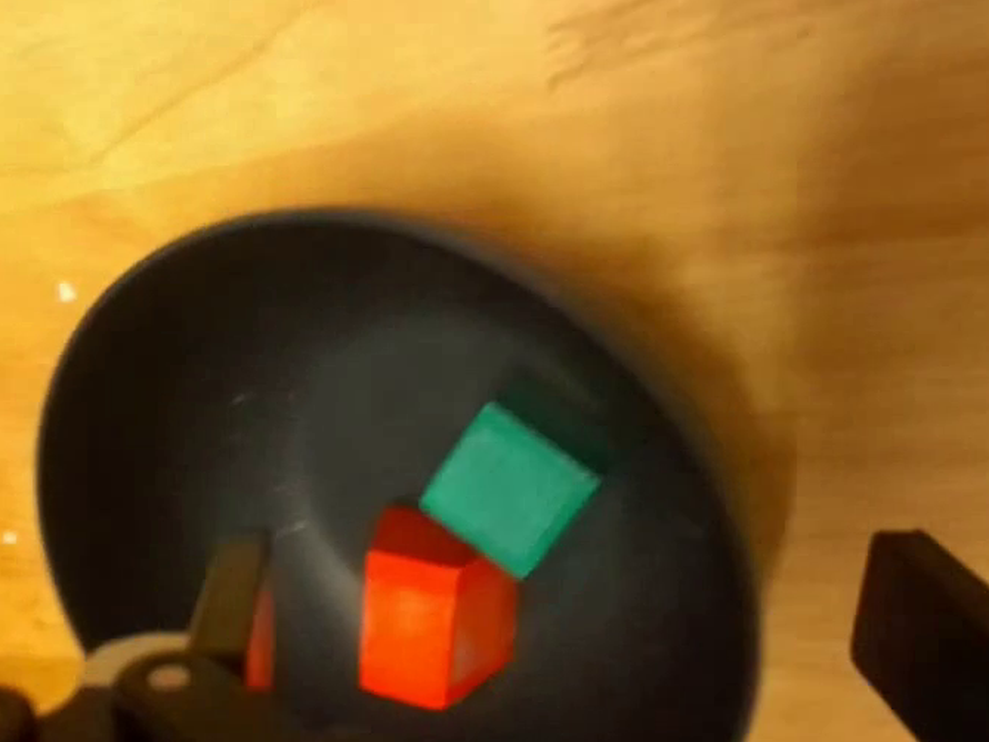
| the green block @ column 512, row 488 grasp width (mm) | 33 |
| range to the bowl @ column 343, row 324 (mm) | 274 |
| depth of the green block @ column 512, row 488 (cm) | 25.7 |
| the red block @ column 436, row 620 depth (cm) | 26.7 |
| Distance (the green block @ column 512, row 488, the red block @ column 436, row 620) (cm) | 3.8 |
